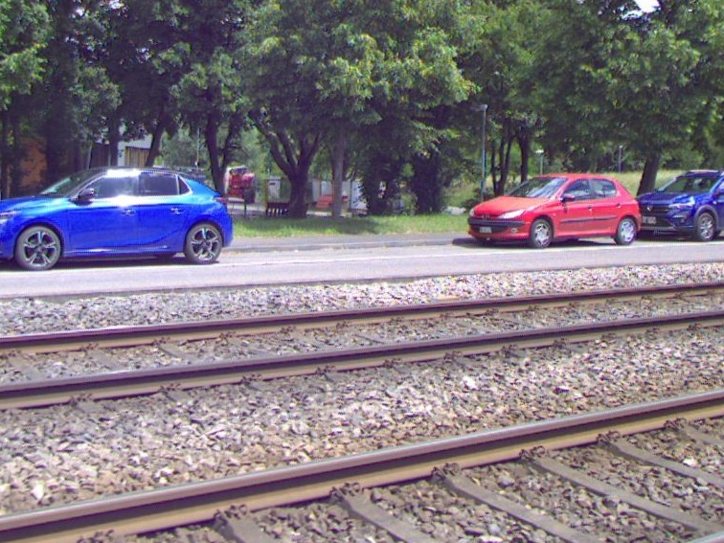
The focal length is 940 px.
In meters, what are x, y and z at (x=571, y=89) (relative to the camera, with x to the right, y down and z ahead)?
(6.20, -5.26, 28.61)

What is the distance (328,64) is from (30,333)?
13.0 metres

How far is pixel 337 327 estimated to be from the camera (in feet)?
29.2

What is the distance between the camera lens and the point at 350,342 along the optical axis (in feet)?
24.5

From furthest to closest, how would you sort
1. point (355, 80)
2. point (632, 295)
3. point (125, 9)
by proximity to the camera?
point (125, 9), point (355, 80), point (632, 295)

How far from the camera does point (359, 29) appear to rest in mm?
19556

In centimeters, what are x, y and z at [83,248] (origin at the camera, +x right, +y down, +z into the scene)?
(-395, -31, 1309)

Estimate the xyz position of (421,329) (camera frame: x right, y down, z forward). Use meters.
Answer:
(0.54, 0.52, 9.15)

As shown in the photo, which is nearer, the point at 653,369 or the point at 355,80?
the point at 653,369

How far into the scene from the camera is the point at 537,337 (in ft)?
28.9

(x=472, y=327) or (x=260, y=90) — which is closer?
(x=472, y=327)

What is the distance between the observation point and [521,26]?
2804 cm

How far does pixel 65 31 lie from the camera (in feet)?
93.1

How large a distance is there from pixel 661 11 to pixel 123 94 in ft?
50.9

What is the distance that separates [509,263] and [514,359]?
6805 millimetres

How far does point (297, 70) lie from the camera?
19.4 meters

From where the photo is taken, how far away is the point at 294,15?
20112mm

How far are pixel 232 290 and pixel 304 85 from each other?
1068 centimetres

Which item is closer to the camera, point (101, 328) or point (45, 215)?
point (101, 328)

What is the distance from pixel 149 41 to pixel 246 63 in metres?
10.6

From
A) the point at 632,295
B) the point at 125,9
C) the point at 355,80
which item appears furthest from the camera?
the point at 125,9

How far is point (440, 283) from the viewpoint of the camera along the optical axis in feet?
37.3

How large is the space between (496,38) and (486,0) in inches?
195
